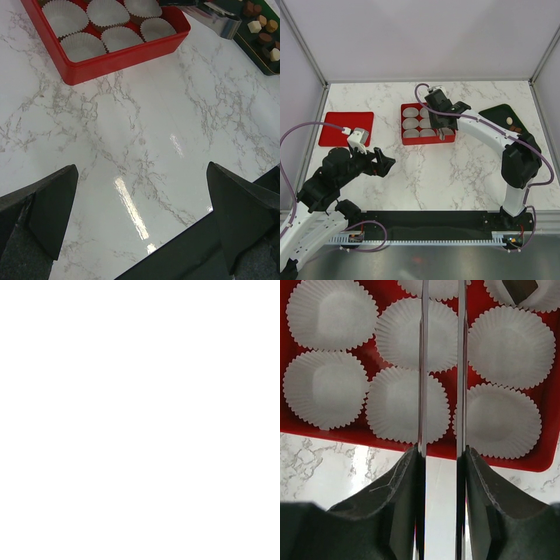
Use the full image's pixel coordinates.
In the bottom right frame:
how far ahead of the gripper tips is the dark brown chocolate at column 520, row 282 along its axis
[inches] 6.0in
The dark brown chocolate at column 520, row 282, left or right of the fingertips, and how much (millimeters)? Right by 67mm
